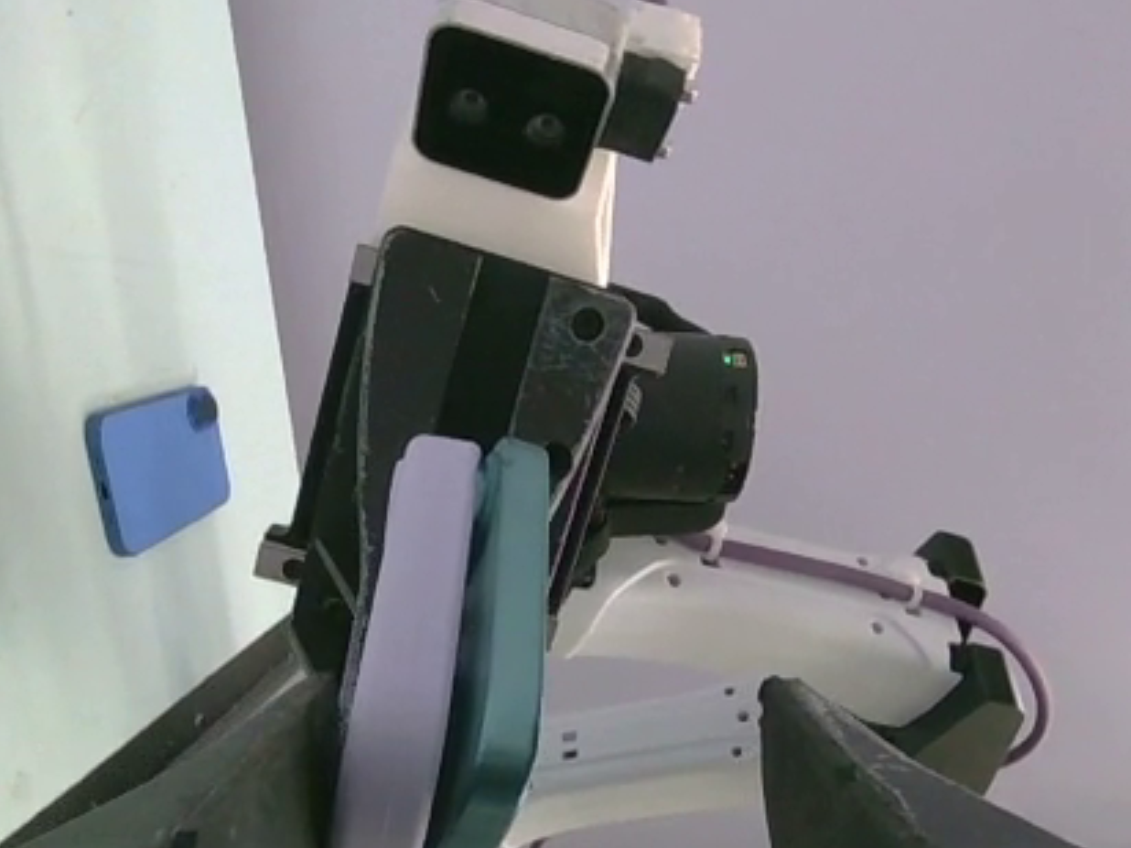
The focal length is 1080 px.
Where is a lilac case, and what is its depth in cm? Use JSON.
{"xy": [399, 709], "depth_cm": 13.2}
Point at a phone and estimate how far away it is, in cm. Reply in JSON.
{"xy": [155, 448], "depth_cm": 56.2}
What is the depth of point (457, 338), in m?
0.243
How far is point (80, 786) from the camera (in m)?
0.473
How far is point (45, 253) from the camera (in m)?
0.481
